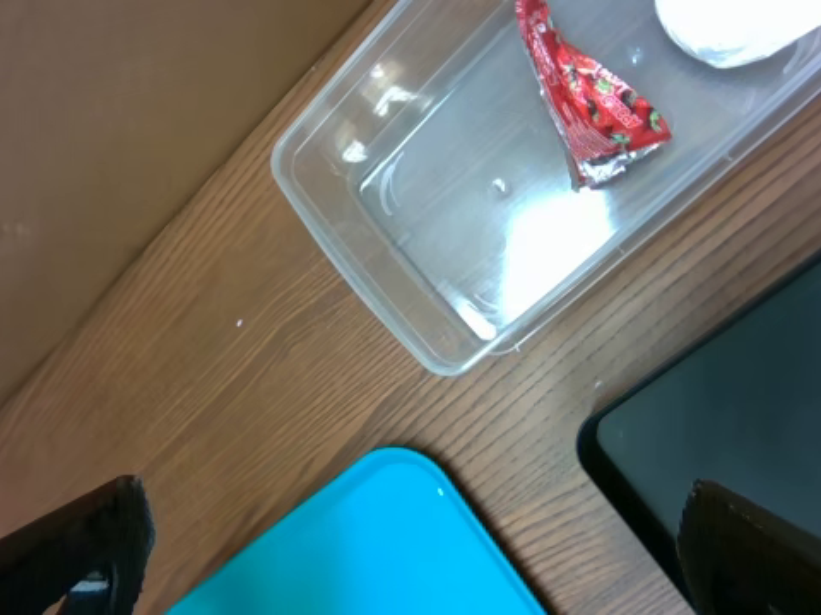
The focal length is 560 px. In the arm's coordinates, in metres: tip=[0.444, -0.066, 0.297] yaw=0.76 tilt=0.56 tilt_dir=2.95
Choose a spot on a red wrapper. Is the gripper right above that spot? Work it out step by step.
Red wrapper: at (613, 127)
Spot straight below the gripper: (566, 363)
Offset right in the picture ≈ 0.032 m
Offset up in the picture ≈ 0.156 m
Picture right, in the arm's axes = (cos(yaw), sin(yaw)) = (cos(0.76), sin(0.76)) = (0.725, 0.689)
Picture up, in the arm's axes = (-sin(yaw), cos(yaw)) = (-0.689, 0.725)
Move = offset right × picture right + offset up × picture up = 0.032 × (0.725, 0.689) + 0.156 × (-0.689, 0.725) = (-0.084, 0.135) m
Target = tip + move = (0.444, -0.066) + (-0.084, 0.135) = (0.360, 0.069) m
Distance to move = √((-0.084)² + 0.135²) = 0.159 m
Lined up (within 0.02 m)? 0.159 ≥ 0.02, so no
